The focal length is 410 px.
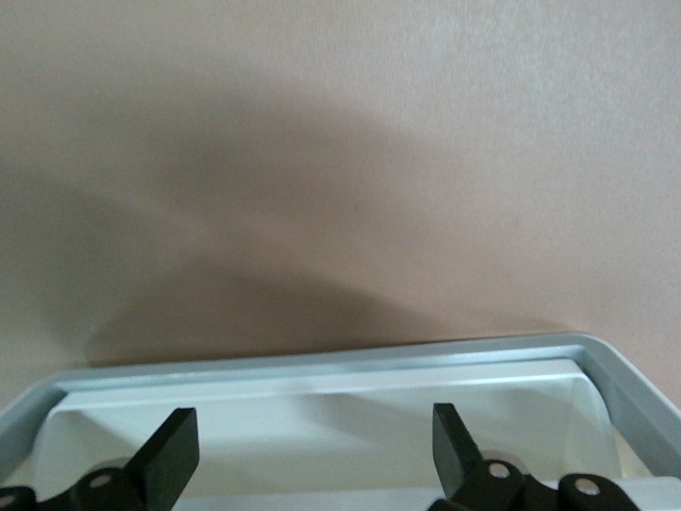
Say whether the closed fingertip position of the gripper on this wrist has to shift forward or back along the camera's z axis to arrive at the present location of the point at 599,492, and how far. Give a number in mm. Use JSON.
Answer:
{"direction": "back", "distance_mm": 71}

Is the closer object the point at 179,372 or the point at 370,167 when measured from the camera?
the point at 370,167

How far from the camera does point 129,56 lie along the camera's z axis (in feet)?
0.531

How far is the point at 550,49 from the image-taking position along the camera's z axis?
0.501ft

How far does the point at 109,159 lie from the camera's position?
179mm

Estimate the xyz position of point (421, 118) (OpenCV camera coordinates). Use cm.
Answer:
(3.1, -5.7, 16.5)

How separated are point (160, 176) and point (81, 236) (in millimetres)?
53

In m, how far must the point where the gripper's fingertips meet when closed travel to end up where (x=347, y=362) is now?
0.036

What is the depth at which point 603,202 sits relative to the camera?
17.4 centimetres

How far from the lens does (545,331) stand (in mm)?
201

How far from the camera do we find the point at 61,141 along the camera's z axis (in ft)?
0.580

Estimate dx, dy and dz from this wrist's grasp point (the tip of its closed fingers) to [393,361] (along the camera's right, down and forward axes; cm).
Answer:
(3.3, -1.5, 2.9)

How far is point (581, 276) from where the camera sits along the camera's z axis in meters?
0.188

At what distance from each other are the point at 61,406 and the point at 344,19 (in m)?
0.219

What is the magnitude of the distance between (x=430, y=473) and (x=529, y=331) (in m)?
0.085

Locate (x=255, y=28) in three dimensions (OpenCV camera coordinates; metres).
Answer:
(-0.033, -0.088, 0.155)

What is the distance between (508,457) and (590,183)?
131 millimetres

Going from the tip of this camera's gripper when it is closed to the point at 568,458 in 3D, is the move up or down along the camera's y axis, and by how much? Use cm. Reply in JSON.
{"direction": "down", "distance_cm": 3.0}

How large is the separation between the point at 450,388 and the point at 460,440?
62 mm

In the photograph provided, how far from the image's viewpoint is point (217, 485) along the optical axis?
0.709ft

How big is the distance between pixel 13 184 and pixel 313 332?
0.506 feet

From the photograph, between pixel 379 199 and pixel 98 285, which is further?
pixel 98 285

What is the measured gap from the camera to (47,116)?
6.80 inches

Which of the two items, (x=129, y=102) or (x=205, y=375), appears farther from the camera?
(x=205, y=375)

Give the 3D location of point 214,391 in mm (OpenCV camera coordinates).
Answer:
(-62, 63, 197)
